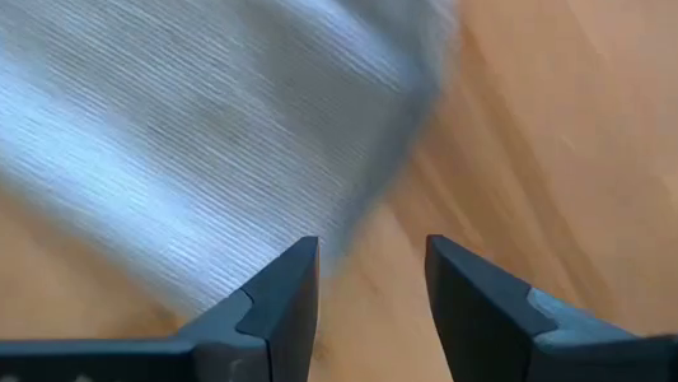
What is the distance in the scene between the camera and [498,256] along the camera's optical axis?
150mm

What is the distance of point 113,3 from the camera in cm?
15.0

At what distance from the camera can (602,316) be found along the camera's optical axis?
0.150 m

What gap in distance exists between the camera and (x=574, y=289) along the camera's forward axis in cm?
15.0

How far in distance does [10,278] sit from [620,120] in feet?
0.776

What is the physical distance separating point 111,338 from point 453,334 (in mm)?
142

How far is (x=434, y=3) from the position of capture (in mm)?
144

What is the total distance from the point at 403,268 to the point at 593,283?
68 millimetres

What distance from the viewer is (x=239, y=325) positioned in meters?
0.061

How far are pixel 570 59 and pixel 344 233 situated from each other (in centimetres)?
10.1

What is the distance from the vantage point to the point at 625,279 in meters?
0.148

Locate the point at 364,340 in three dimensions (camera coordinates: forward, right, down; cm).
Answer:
(15.5, 0.9, 5.6)

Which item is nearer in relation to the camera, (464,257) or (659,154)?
(464,257)

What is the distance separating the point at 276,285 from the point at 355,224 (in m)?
0.079

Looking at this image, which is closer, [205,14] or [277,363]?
[277,363]

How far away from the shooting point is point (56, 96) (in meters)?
0.154

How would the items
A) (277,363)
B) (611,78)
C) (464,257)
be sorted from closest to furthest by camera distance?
1. (277,363)
2. (464,257)
3. (611,78)

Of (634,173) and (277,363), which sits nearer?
(277,363)

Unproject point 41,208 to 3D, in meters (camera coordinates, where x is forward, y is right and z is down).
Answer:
(0.157, -0.116, 0.007)

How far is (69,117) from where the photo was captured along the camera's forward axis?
154mm

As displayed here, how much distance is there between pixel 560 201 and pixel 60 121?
0.617 ft

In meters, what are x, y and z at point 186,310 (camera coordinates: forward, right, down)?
(0.158, -0.059, 0.046)

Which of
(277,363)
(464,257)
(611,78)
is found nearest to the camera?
(277,363)
